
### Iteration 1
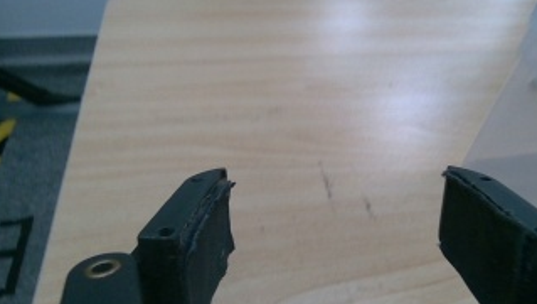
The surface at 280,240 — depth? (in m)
0.193 m
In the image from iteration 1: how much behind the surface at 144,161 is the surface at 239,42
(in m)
0.105 m

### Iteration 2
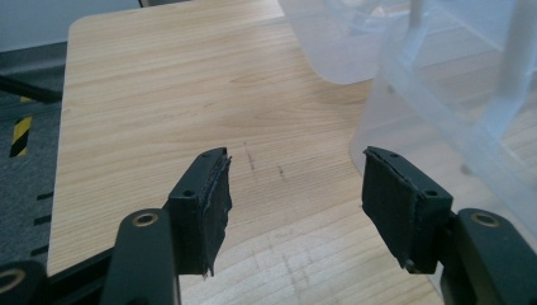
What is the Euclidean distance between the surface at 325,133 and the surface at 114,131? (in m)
0.189 m
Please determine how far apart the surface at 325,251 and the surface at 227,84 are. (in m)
0.185 m
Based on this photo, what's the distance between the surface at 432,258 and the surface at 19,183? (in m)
1.154 m

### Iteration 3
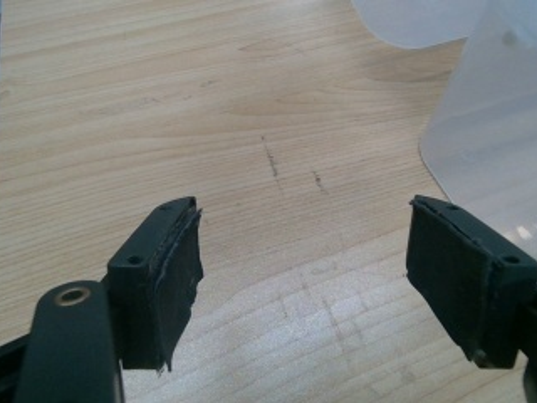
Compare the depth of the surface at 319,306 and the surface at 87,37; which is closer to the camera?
the surface at 319,306
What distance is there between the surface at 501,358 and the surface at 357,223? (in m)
0.113 m
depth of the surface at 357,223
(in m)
0.186 m
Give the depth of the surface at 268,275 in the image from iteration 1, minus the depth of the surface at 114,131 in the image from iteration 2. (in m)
-0.065 m
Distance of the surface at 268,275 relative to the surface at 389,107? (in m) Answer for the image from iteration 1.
0.169 m
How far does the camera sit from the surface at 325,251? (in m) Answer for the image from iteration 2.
0.187 m
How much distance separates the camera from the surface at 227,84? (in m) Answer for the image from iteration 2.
0.282 m
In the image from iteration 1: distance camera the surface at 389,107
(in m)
0.280 m
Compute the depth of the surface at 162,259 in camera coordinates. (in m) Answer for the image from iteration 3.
0.074 m
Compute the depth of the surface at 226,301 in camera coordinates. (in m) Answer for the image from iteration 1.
0.169 m
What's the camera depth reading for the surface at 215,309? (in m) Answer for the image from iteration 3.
0.165 m
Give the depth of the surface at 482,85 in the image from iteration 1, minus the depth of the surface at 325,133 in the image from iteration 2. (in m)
0.060 m
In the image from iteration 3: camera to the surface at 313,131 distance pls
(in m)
0.217 m
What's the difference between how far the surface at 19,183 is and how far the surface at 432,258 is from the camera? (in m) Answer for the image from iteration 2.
0.791 m
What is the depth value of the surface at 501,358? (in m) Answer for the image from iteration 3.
0.074 m
